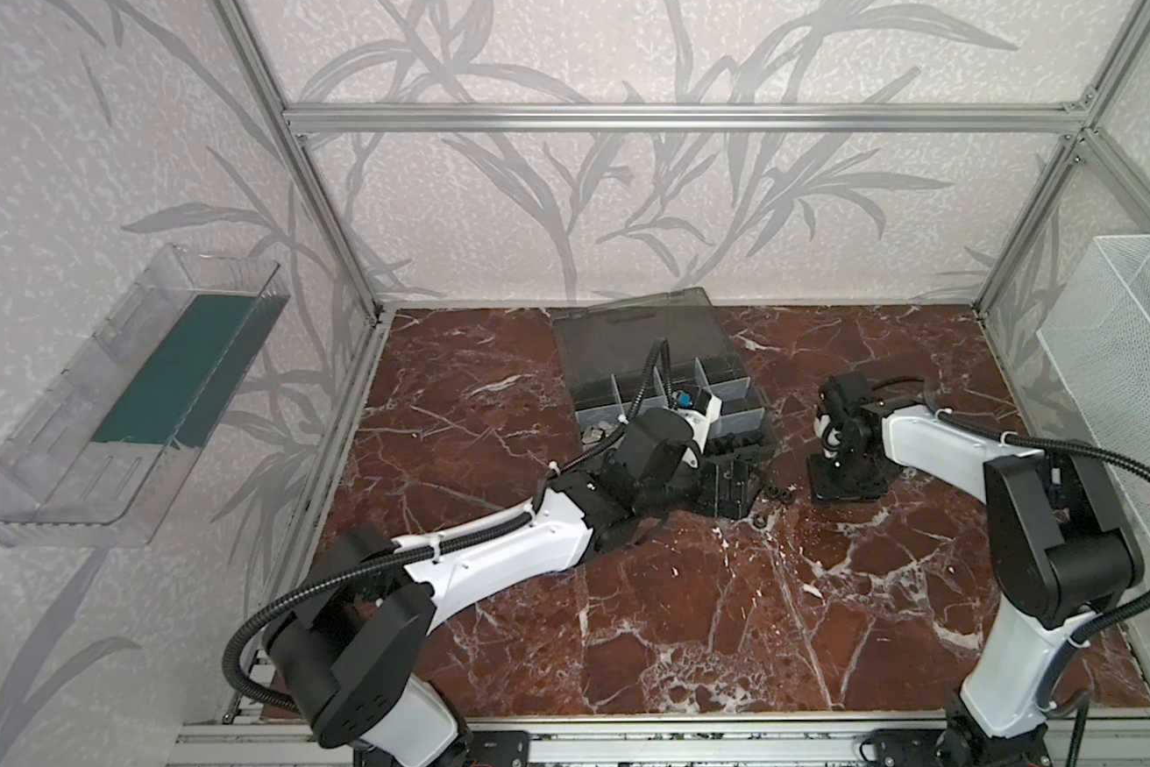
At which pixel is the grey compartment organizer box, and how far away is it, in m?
(603, 379), 1.055 m
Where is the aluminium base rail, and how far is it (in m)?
(1109, 762), 0.768 m
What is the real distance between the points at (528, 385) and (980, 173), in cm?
84.3
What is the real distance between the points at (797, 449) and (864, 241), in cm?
41.8
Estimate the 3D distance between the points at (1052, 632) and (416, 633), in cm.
50.2
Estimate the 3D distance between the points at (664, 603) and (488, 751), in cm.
27.4
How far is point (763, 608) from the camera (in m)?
0.877
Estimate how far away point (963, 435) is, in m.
0.617
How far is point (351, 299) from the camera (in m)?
1.223
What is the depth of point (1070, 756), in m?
0.740
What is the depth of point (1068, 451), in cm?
53.5
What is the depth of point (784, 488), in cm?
98.9
